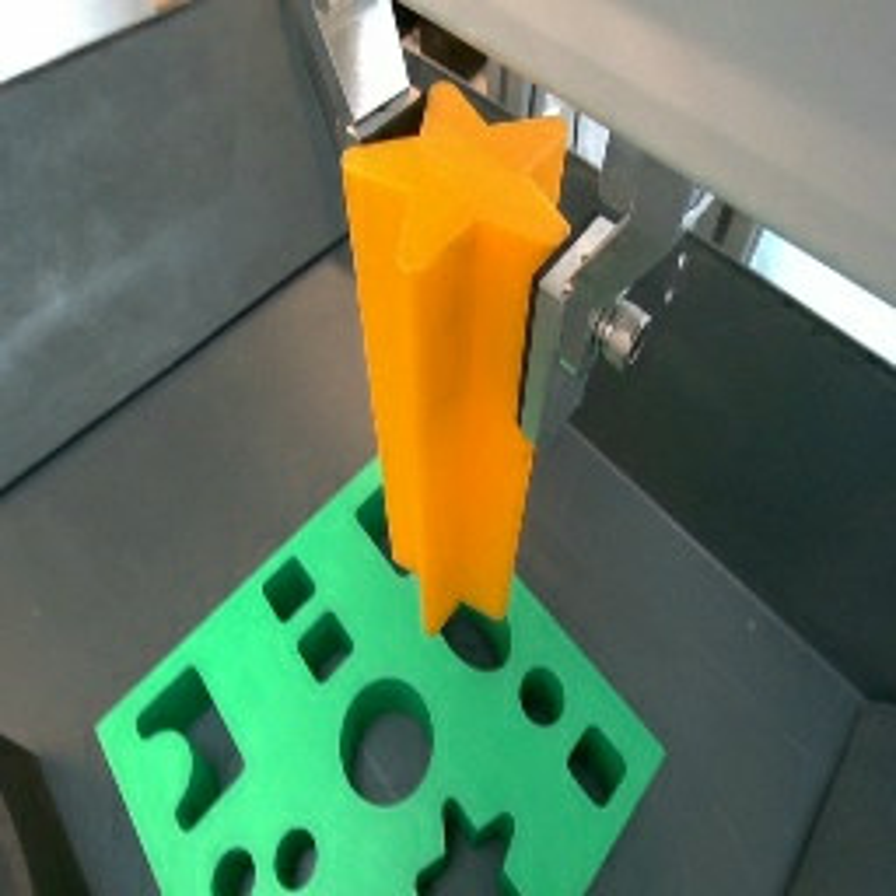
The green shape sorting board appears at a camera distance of 13.4 inches.
